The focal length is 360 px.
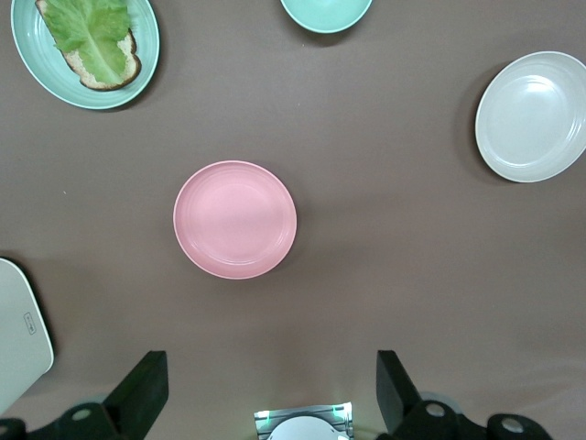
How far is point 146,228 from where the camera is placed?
597mm

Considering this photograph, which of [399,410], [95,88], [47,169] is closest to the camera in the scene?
[399,410]

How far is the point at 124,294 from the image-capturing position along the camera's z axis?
24.65 inches

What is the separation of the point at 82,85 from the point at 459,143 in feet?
1.943

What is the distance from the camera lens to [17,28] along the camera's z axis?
1.633ft

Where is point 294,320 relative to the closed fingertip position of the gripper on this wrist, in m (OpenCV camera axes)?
(0.008, 0.114, 0.486)

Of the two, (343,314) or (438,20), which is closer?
(438,20)

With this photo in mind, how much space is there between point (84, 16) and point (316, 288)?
21.13 inches

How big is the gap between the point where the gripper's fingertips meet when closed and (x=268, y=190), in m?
0.434

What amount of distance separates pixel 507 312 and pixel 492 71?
0.428 meters

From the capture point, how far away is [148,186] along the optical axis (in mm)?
579

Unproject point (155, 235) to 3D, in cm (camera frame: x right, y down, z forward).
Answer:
(-23.9, 1.9, 60.0)

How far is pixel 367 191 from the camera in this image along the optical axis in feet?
1.944

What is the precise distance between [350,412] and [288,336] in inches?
8.48

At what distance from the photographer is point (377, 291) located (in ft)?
2.101

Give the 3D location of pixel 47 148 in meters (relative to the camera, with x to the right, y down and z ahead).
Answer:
(-0.394, -0.120, 0.556)

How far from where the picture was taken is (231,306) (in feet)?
2.097

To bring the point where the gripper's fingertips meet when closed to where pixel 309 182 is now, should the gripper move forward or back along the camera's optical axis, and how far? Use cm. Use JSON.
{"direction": "forward", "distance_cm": 42.2}

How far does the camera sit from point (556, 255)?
24.95 inches

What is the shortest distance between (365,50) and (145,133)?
1.196ft

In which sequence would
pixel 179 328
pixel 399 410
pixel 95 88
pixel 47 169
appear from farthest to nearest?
pixel 179 328 → pixel 47 169 → pixel 95 88 → pixel 399 410

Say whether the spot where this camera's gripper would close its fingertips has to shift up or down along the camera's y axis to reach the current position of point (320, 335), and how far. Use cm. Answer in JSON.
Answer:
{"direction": "down", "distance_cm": 14.6}

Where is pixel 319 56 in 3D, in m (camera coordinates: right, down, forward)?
(0.035, -0.254, 0.535)

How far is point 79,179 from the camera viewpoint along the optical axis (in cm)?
57.1

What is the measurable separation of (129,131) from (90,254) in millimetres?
223

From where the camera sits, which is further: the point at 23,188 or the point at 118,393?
the point at 23,188
